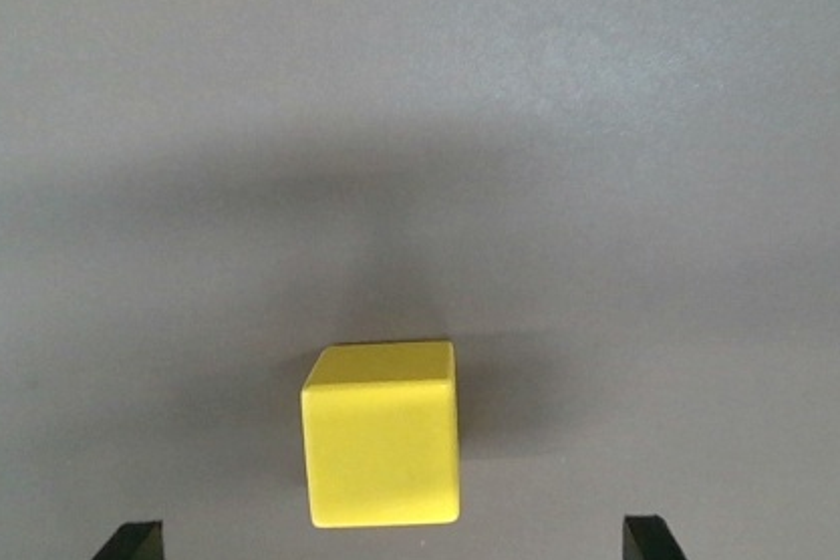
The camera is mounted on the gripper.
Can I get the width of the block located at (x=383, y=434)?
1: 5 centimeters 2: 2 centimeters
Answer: 1
